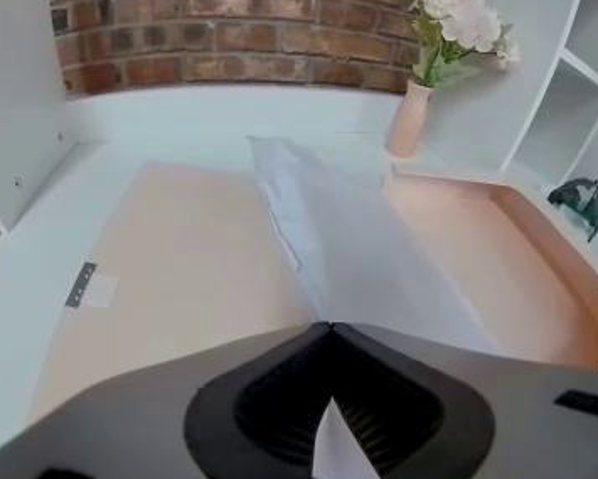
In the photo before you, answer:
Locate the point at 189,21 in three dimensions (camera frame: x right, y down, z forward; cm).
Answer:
(-20.3, -36.3, 33.0)

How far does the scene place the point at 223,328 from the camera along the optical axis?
7.10 inches

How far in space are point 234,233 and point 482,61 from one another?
0.448 m

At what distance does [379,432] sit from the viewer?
8.3cm

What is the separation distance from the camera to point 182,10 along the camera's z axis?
314mm

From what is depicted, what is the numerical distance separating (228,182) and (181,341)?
0.584 feet

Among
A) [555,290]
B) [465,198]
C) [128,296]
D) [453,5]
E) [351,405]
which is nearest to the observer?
[351,405]

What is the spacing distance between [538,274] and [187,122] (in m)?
0.575

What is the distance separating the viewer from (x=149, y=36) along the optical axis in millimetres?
333

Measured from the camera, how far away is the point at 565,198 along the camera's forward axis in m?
0.249

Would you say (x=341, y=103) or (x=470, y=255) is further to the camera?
(x=341, y=103)

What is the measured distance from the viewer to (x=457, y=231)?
0.945ft

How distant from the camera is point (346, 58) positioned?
0.421m

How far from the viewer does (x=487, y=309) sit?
0.709 ft

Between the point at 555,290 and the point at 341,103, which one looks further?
the point at 341,103

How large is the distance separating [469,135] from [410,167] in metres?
0.182

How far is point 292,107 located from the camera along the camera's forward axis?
0.408 metres

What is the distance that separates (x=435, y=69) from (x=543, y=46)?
158mm

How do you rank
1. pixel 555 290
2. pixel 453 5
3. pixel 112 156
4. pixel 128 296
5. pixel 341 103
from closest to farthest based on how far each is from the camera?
pixel 128 296
pixel 453 5
pixel 555 290
pixel 112 156
pixel 341 103

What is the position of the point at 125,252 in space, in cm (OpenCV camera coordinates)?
(-13.4, 1.3, 18.3)

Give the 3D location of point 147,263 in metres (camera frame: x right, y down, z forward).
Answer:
(-0.114, 0.021, 0.184)

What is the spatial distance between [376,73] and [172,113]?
0.412 metres
